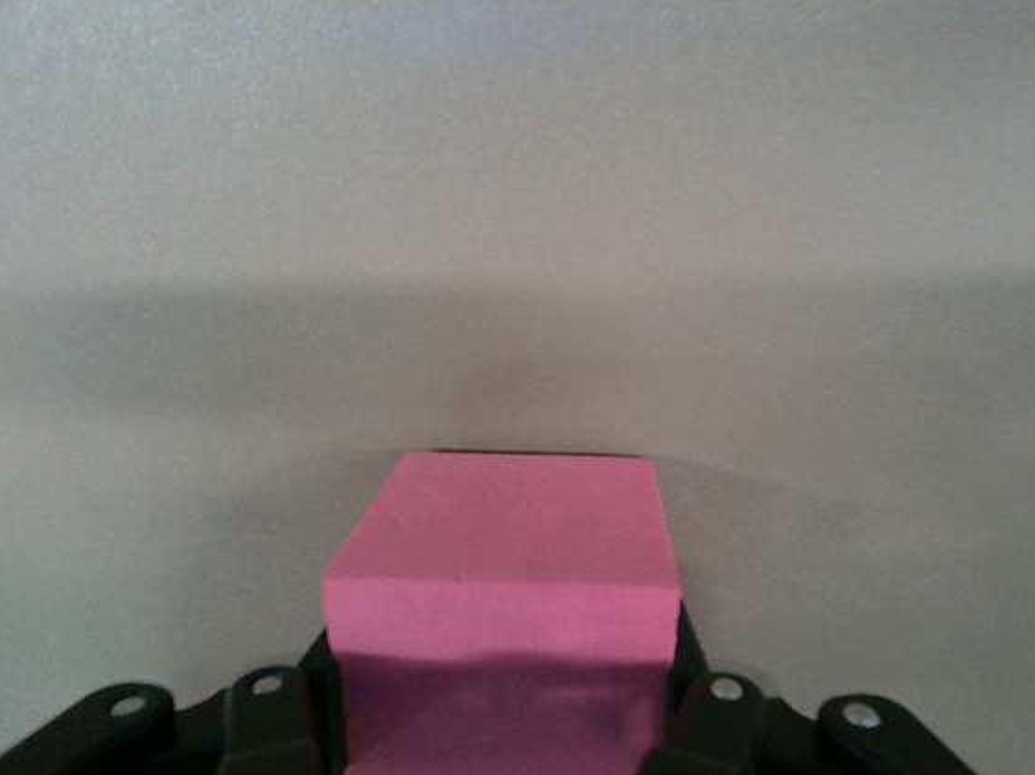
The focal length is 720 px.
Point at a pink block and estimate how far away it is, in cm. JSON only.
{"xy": [501, 593], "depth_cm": 11.2}
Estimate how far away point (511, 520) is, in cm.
13.3
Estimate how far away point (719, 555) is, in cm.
17.7
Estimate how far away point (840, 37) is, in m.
0.144
